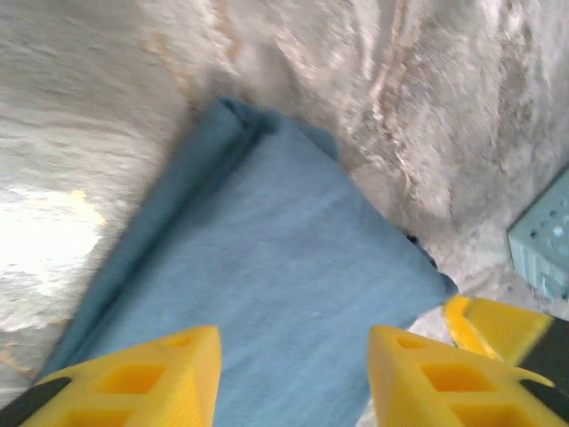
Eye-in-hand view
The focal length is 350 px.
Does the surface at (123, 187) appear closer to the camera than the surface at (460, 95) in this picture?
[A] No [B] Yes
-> B
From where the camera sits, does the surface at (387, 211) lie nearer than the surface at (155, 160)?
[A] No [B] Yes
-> A
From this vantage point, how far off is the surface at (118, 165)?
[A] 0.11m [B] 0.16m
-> A
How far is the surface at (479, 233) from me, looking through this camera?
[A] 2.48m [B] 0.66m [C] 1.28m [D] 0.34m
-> D
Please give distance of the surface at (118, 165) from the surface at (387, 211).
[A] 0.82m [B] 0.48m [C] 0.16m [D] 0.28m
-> C
